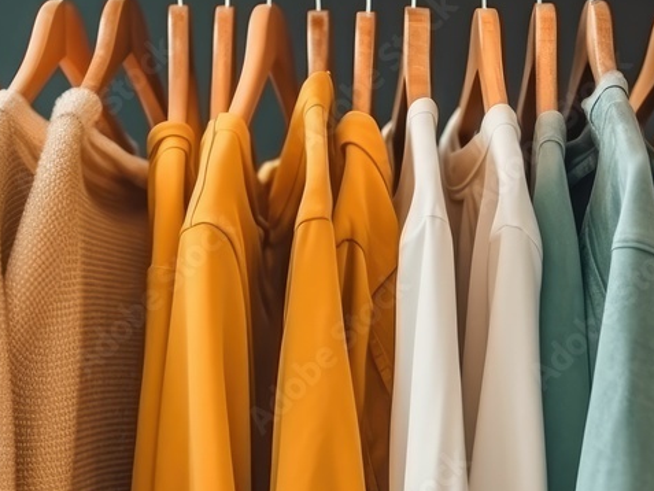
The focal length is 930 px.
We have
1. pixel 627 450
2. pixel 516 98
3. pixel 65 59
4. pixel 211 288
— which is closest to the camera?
pixel 627 450

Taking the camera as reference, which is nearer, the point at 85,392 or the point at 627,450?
the point at 627,450

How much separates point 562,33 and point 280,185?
567mm

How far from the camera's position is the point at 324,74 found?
79cm

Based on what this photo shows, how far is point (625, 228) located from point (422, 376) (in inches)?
6.8

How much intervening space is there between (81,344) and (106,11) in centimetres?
34

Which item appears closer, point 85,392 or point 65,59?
point 85,392

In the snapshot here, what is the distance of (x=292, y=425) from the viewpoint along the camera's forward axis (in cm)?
64

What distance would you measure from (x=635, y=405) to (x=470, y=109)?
0.46 meters

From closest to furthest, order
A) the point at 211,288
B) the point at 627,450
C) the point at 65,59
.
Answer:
the point at 627,450 → the point at 211,288 → the point at 65,59

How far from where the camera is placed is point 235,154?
2.38ft

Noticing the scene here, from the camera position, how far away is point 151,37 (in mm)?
1267

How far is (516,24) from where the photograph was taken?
1194mm

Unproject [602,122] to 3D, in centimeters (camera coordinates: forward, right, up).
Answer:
(72, 22, 10)

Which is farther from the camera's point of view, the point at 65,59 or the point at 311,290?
the point at 65,59

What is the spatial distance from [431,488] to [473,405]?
11cm

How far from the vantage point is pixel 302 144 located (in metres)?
0.78

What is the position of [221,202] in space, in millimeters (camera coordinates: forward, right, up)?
(689, -75, 31)

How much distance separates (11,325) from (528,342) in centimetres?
36

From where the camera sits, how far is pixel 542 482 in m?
0.61

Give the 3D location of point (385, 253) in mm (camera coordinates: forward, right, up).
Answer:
(725, 46, -6)

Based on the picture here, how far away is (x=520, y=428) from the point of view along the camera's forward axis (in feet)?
2.03

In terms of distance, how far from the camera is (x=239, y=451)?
27.0 inches
